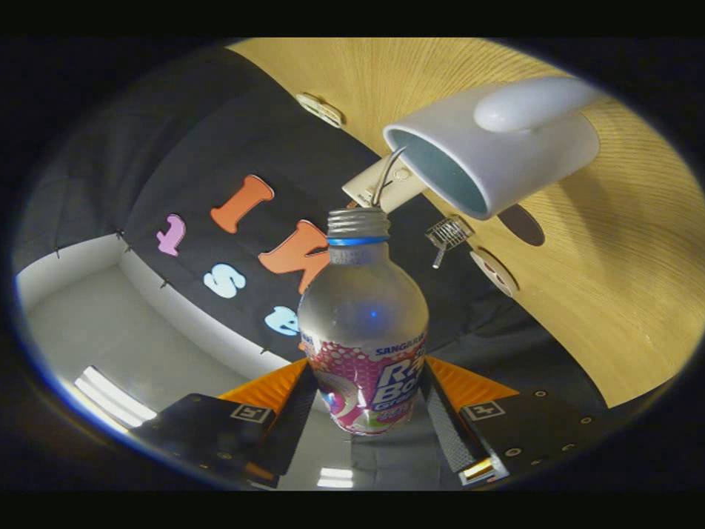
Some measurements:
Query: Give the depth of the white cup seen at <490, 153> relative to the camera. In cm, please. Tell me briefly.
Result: It's about 8.9 centimetres away.
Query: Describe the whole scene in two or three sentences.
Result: A gripper with orange and black fingers holds a clear bottle with a pink and purple label while a white cup with a teal interior is tilted beside its open mouth. Behind them, colorful foam-like letters lie on a black cloth, next to a light wood-grain surface. The view is a round, distorted fisheye image with dark borders.
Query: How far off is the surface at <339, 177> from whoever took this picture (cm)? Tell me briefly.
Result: The surface at <339, 177> sits about 84.0 centimetres away.
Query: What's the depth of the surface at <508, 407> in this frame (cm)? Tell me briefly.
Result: 6.3 centimetres.
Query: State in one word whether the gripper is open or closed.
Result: Closed
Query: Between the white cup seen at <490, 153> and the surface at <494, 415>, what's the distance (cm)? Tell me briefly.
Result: Just about 12.8 centimetres.
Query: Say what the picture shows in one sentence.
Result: A fisheye view shows a gripper holding an uncapped, labeled bottle near a tilted white cup, with colorful letters on black cloth in the background.
